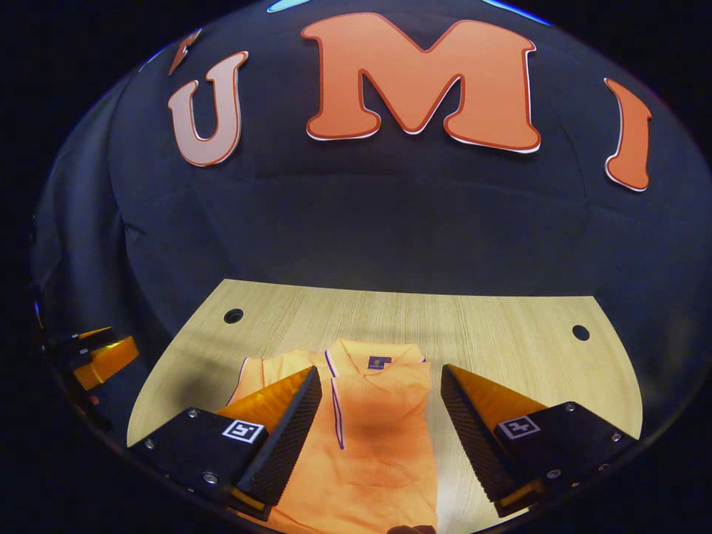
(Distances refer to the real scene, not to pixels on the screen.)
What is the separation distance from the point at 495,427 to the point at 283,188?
0.468 metres

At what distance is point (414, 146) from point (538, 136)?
0.198 meters

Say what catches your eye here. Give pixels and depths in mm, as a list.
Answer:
- wooden table (514, 334): 391 mm
- orange polo shirt (380, 430): 260 mm

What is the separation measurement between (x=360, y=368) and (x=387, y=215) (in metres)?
0.307

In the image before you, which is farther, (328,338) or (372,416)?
(328,338)

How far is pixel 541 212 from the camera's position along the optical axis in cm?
31.1

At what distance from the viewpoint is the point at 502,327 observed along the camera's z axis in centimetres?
41.4

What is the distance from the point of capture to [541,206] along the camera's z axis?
0.995 ft

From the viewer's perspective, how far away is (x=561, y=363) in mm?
293

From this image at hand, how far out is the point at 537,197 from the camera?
0.969 ft

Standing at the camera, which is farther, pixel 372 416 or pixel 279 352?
pixel 279 352

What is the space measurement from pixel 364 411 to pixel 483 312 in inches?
13.56

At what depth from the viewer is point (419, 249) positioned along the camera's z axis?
449mm

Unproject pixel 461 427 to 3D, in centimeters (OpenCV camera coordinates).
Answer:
(5.2, 9.4, 8.7)

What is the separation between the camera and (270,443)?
0.208 ft

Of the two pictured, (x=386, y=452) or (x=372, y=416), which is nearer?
(x=386, y=452)

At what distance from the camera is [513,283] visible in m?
0.453

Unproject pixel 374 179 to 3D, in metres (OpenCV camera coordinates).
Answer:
(0.027, -0.161, 0.364)
